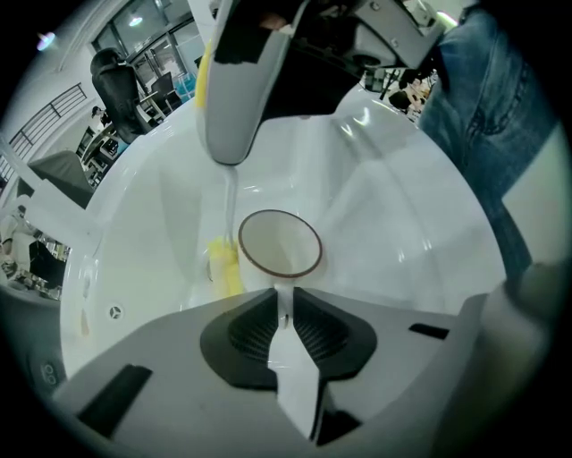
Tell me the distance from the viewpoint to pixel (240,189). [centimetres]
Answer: The camera is 26.5 centimetres from pixel (240,189).
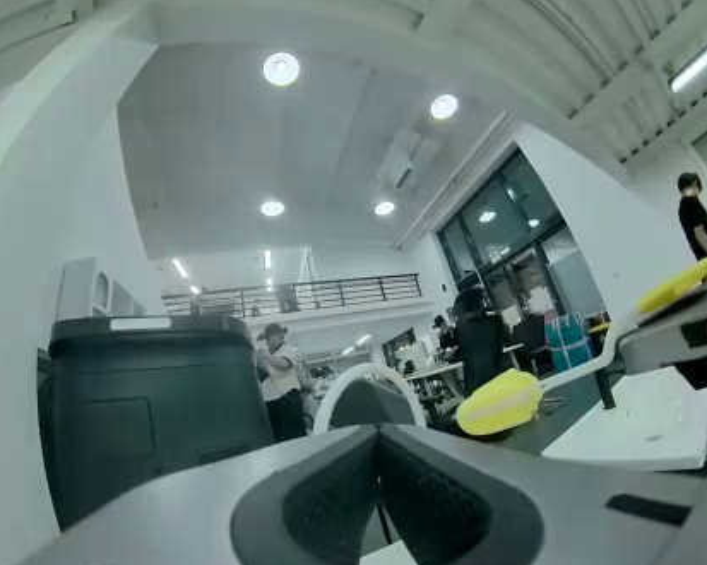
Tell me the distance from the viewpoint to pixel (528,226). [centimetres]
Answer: The camera is 487.1 centimetres from pixel (528,226).
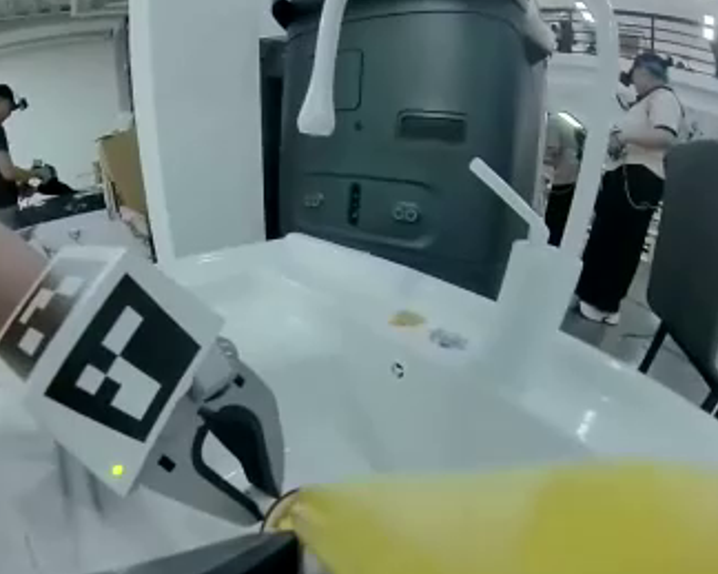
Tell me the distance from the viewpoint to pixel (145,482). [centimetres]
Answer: The camera is 13.2 centimetres from pixel (145,482).
